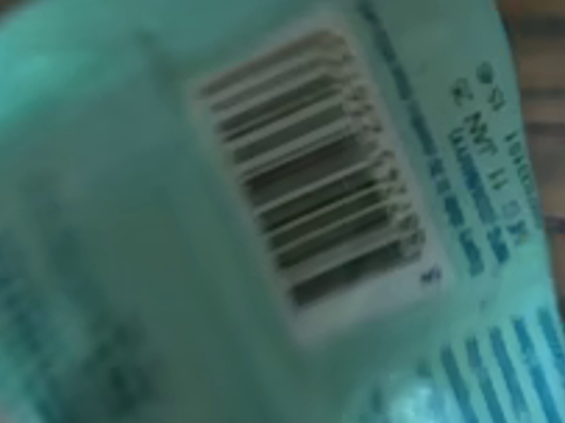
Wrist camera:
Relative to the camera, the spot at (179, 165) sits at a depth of 9 centimetres.
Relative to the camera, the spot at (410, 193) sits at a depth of 10 centimetres.
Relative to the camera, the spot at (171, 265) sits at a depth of 10 centimetres.
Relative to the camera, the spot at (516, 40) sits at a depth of 10 centimetres.
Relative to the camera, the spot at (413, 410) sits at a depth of 11 centimetres.
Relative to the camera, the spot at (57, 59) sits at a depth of 9 centimetres.
